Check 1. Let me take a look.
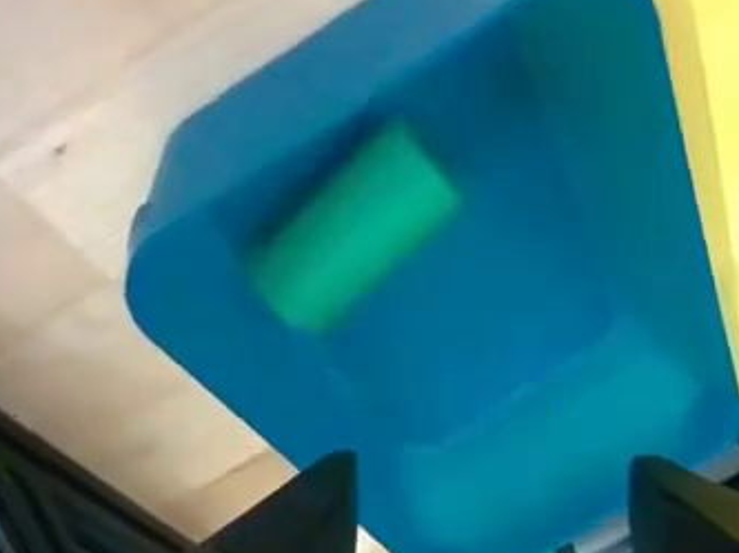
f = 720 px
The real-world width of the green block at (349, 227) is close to 30 millimeters.
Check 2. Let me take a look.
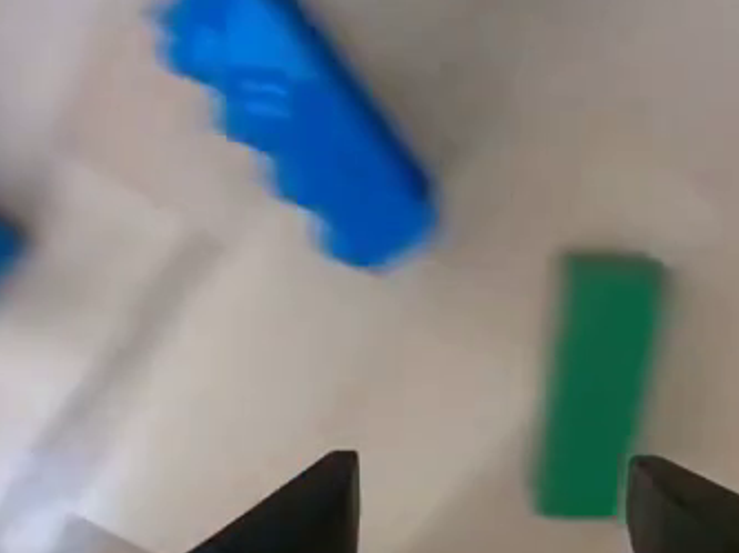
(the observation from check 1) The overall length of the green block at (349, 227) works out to 60 millimeters.
